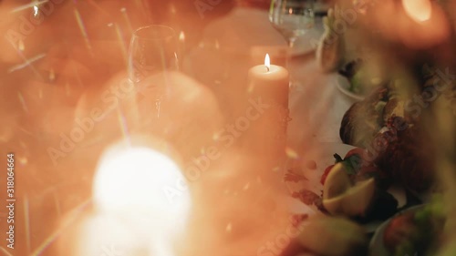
Side to side, the width of the wine glass @ (152, 59) is about 80 mm.
From the lens, the wine glass @ (152, 59) is about 1156 mm away.
